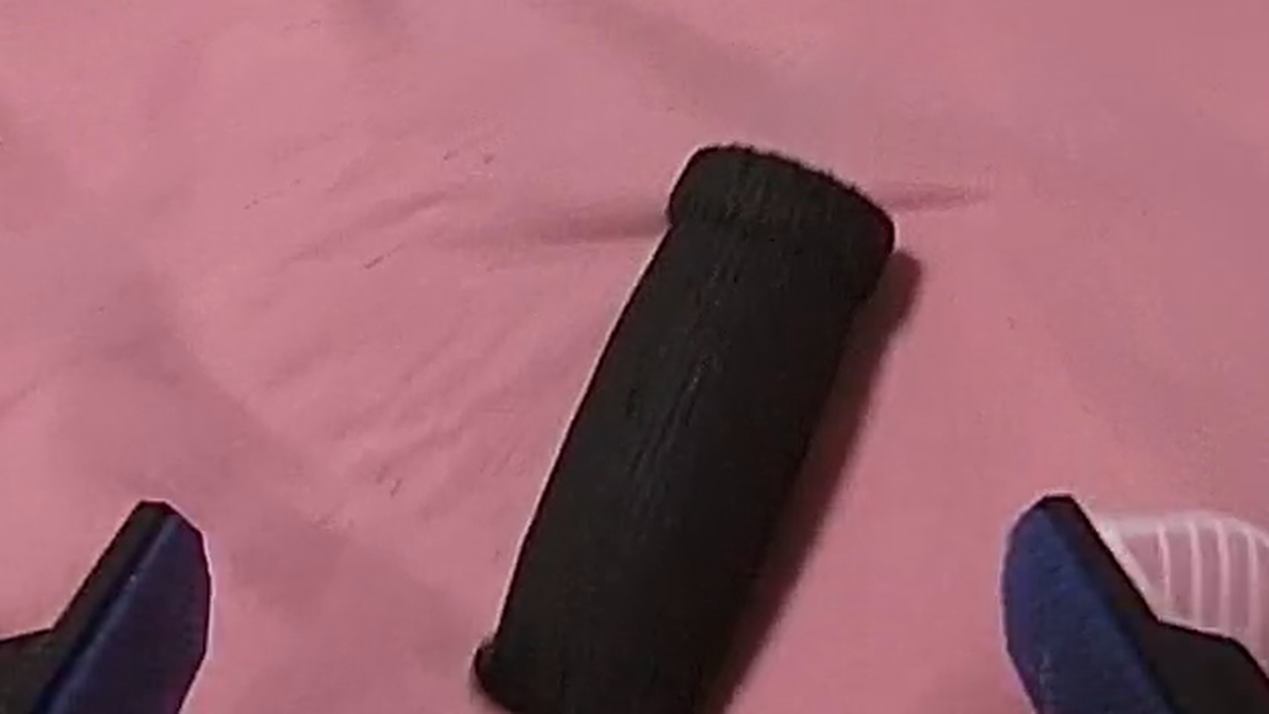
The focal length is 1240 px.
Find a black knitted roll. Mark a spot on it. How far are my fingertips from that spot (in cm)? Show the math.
Where the fingertips would meet: pixel (614, 550), depth ≈ 12.9 cm
Black knitted roll: pixel (686, 451), depth ≈ 15.9 cm
Forward = object depth − fingertip depth = 15.9 − 12.9 = 3.0 cm
Right of the fingertips ≈ 1.0 cm
Down from the fingertips ≈ -0.5 cm
Straight-line distance = √(forward² + right² + down²) = √(3.0² + 1.0² + (-0.5)²) = 3.2 cm
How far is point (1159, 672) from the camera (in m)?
0.086
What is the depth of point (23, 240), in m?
0.216
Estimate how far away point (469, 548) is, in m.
0.177
